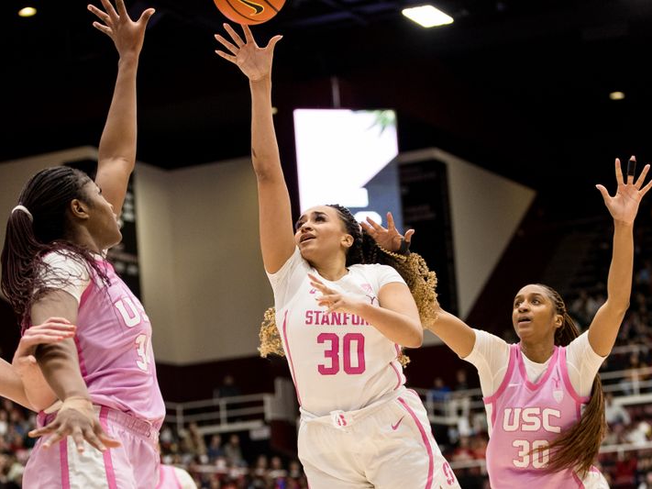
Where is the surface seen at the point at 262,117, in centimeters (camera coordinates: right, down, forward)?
(-25, -50, 473)

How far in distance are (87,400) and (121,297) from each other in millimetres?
584

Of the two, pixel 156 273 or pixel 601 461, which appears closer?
pixel 601 461

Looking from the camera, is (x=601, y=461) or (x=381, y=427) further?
(x=601, y=461)

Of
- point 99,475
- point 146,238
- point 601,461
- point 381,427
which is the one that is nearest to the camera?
point 99,475

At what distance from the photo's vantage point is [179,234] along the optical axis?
23.8m

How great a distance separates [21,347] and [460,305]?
20316mm

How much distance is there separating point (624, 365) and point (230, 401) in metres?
6.94

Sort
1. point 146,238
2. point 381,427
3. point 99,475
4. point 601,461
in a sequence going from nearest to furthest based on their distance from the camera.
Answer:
point 99,475 < point 381,427 < point 601,461 < point 146,238

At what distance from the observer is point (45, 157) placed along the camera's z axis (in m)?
20.5

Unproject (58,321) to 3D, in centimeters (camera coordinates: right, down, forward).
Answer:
(-72, 21, 320)

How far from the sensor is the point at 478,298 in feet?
78.8

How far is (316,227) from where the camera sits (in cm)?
493

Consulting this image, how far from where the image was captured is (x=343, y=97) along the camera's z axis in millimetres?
17501

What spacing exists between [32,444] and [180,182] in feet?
29.3

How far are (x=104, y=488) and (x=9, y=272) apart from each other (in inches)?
28.0

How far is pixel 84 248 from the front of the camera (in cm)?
359

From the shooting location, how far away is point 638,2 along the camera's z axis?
16140mm

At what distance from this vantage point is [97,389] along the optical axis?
346 centimetres

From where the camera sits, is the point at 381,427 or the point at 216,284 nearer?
the point at 381,427

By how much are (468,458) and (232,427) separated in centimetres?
535

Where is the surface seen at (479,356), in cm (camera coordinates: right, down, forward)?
(77, 56, 593)

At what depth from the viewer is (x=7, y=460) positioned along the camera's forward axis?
1346 centimetres
